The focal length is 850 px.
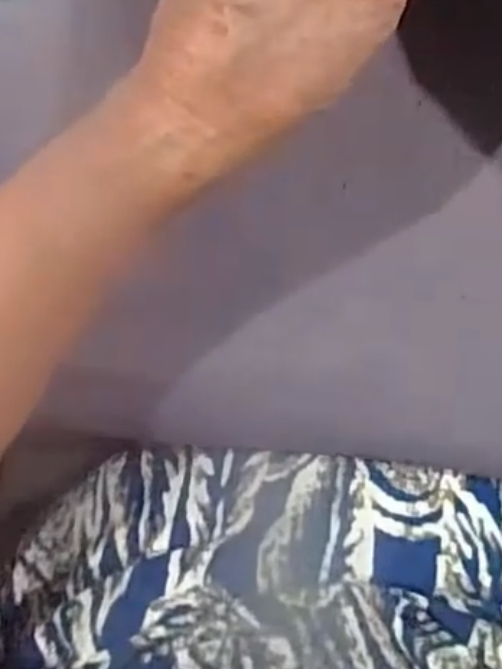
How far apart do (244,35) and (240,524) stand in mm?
171

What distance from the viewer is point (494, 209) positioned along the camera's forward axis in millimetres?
269

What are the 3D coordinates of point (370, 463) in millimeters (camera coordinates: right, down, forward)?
(41, 44, 299)

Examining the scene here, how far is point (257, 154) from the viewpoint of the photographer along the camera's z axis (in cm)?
26.3

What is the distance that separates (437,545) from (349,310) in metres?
0.08

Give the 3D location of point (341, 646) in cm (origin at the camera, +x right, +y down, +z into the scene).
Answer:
(2.6, 8.8, 25.5)

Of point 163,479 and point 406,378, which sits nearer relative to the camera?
point 406,378

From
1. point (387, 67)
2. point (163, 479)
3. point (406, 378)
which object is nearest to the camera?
point (387, 67)

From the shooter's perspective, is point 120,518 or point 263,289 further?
point 120,518

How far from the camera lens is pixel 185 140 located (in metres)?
0.21

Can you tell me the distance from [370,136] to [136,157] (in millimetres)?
91

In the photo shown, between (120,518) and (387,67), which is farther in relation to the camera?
(120,518)

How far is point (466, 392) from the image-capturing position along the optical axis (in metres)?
0.29

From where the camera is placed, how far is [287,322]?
28.1 cm

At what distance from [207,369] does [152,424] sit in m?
0.03

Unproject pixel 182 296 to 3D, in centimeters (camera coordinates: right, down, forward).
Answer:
(-2.2, -1.3, 27.3)

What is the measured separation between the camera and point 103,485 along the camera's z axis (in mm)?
342

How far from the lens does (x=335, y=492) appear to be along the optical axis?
29.4cm

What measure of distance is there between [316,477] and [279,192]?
0.329 ft

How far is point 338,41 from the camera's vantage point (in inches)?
7.91

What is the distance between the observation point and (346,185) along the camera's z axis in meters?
0.27

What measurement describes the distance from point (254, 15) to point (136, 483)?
0.20m

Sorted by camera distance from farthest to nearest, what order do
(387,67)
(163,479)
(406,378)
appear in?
(163,479), (406,378), (387,67)
